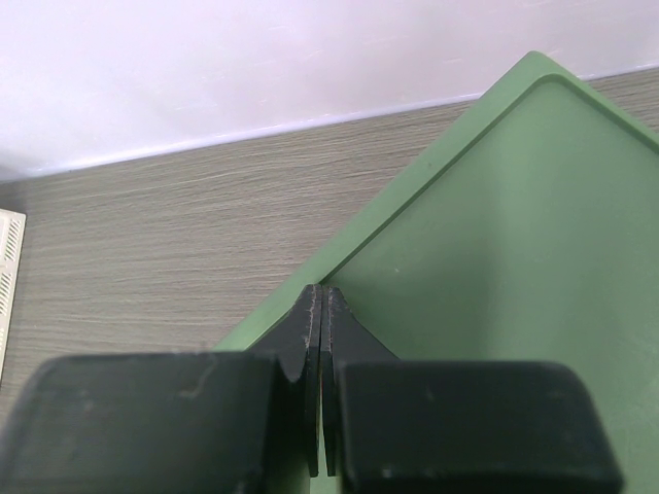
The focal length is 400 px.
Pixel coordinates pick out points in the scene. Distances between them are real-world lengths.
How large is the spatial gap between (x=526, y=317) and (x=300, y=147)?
29.4 centimetres

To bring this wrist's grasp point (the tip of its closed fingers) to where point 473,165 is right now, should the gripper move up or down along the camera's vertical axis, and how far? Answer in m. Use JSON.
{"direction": "up", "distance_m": 0.047}

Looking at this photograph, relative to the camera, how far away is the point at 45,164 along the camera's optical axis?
50.2cm

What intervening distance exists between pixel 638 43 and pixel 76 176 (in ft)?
1.890

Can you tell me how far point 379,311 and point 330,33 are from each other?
0.215 meters

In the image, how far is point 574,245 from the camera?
13.4 cm

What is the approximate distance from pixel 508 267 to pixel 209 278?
0.331m

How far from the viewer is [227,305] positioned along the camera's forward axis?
0.401 m

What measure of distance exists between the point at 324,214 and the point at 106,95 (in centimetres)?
22.1

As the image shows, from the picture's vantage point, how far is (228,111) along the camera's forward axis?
37.1 cm

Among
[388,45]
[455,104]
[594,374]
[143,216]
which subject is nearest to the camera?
[594,374]

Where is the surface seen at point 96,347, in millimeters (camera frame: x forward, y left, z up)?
(462, 271, -116)

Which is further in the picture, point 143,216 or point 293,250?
point 143,216

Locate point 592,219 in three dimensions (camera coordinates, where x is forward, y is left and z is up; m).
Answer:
(0.133, -0.087, 0.009)

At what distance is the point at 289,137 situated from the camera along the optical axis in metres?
0.394

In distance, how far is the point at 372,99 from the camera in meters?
0.348

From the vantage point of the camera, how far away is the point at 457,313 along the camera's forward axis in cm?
14.3

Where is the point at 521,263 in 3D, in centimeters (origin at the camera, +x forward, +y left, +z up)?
(13.8, -6.6, -0.6)

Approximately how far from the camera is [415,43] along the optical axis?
28.5 cm

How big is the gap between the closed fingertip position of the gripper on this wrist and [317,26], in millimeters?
208

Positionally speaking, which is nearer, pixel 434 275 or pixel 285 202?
pixel 434 275

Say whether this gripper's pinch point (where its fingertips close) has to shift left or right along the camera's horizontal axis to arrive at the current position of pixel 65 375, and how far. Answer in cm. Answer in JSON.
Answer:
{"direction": "left", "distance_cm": 2.0}

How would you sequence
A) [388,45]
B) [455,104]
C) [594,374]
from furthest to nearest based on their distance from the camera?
[455,104]
[388,45]
[594,374]

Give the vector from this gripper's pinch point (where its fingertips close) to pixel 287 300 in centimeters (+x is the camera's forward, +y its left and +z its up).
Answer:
(0.3, 1.3, -0.2)

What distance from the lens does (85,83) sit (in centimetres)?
34.2

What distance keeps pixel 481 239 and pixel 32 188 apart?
0.596 m
